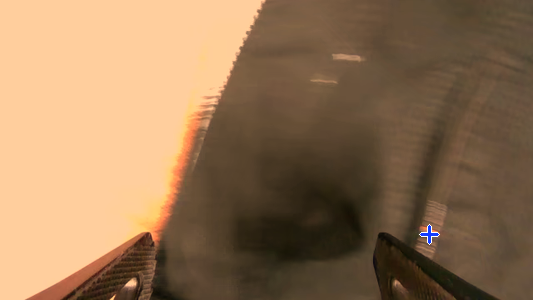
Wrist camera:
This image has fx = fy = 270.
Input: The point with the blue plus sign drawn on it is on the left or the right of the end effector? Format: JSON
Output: {"value": "right"}
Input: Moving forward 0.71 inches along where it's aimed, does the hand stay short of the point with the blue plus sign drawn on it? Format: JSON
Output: {"value": true}
